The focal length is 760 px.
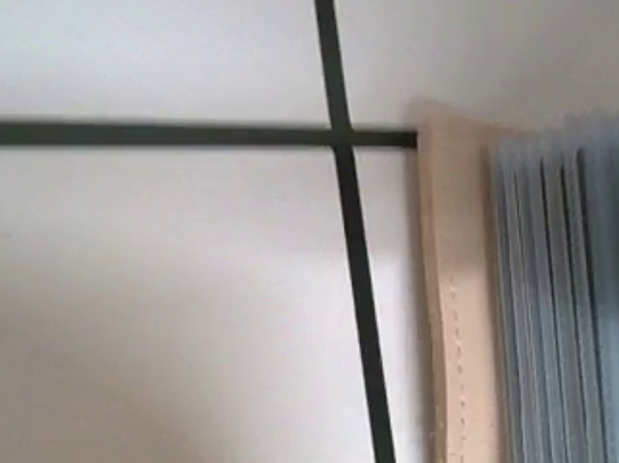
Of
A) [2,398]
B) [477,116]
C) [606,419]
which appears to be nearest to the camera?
[2,398]

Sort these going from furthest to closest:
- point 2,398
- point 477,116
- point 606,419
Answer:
point 477,116 > point 606,419 > point 2,398

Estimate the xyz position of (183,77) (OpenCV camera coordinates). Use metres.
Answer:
(-0.018, -0.022, 0.115)

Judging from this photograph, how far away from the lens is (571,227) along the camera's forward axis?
125 mm

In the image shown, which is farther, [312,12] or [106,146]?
[312,12]

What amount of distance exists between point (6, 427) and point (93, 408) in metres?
0.01

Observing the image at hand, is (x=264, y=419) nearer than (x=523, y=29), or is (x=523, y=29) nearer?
(x=264, y=419)

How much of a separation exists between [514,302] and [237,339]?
0.05 metres

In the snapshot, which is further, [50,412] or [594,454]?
[594,454]

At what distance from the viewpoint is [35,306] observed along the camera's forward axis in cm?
9.9

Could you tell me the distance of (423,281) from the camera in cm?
12.9

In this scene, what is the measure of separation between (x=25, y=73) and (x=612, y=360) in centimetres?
9.6

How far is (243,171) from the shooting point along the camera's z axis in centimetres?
11.7

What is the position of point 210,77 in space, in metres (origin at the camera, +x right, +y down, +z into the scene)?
(-0.015, -0.023, 0.117)

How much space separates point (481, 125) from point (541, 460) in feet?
0.20

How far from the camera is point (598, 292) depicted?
0.12 metres

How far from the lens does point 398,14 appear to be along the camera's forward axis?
0.14m

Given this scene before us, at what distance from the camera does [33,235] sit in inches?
3.97

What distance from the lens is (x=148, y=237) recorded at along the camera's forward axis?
10.8cm

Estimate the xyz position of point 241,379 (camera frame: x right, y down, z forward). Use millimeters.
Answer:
(-10, 22, 111)

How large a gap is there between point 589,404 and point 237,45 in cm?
8.0

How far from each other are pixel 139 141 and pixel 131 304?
0.91 inches

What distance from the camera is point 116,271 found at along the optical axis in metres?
0.10
